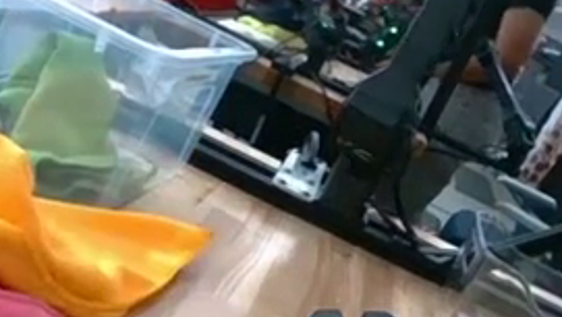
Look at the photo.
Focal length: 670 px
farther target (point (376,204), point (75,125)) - point (376,204)
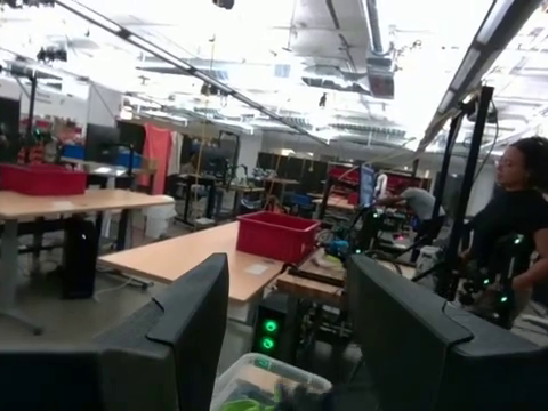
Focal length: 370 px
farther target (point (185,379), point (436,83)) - point (436,83)
